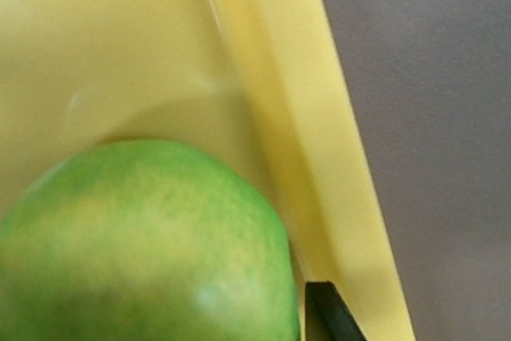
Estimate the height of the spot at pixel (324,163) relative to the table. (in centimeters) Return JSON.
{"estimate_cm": 3}
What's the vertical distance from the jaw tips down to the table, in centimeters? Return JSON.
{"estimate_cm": 2}
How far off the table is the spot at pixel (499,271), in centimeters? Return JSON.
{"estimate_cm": 0}
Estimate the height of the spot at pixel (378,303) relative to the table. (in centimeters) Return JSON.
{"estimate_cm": 3}
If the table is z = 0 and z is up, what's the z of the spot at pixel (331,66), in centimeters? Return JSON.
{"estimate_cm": 3}
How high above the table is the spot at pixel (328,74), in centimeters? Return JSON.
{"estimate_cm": 3}
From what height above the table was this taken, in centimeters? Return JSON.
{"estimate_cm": 16}
